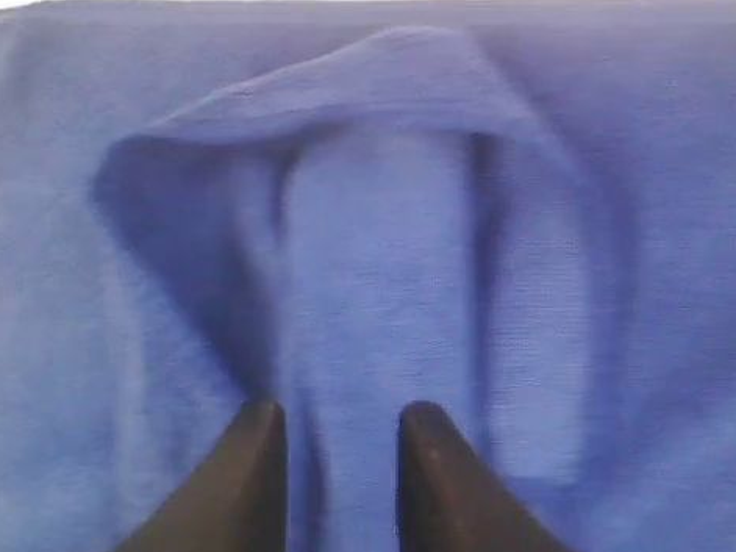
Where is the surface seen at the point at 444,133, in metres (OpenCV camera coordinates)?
(0.019, -0.035, 0.187)

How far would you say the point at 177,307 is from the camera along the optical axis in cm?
20.8

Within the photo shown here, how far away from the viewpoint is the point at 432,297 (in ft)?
0.598

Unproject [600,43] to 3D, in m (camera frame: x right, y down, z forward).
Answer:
(0.054, -0.054, 0.181)

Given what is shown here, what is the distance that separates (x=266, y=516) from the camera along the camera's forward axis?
97 mm

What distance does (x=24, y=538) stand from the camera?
0.225m

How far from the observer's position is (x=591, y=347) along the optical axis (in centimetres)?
18.0

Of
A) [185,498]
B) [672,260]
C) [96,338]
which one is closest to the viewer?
[185,498]

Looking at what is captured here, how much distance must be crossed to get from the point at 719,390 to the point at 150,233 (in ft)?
0.481

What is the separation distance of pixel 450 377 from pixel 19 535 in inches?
5.48

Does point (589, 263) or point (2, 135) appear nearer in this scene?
point (589, 263)

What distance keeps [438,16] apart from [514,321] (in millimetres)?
78

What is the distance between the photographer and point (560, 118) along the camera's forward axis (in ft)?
0.602

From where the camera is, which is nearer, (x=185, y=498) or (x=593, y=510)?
(x=185, y=498)

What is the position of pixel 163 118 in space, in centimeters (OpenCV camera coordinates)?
(-5.8, -4.4, 21.4)

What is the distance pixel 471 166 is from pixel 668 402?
0.069 m

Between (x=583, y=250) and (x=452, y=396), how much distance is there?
4.5cm

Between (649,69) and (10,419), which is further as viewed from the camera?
(10,419)

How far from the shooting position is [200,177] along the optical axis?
20.9 centimetres

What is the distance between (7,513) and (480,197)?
16.6 centimetres

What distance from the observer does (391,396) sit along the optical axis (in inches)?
7.19

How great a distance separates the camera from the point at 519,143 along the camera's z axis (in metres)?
0.184

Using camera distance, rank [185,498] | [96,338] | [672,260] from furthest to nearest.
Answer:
[96,338]
[672,260]
[185,498]
